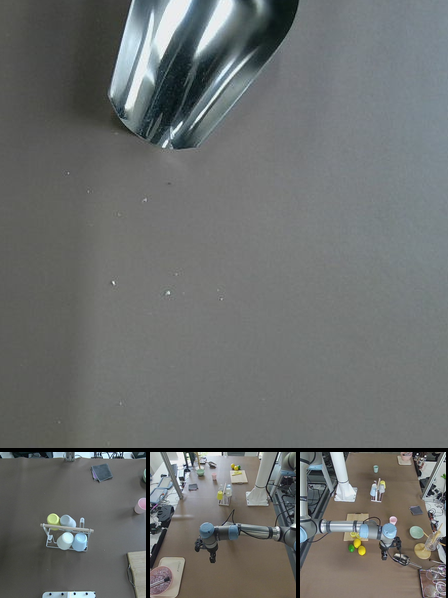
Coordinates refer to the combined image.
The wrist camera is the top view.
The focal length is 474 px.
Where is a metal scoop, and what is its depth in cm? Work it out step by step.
Location: (200, 49)
Edge pixels: (125, 21), (267, 63)
Size in pixels = √((267 − 125)² + (63 − 21)²) = 148 px
True size ≈ 9.2 cm
Depth = focal length × true size / size in pixels = 474 × 9.2 / 148 = 29.5 cm
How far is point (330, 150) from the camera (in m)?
0.328
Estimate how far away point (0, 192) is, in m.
0.330
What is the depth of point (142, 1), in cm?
29.2
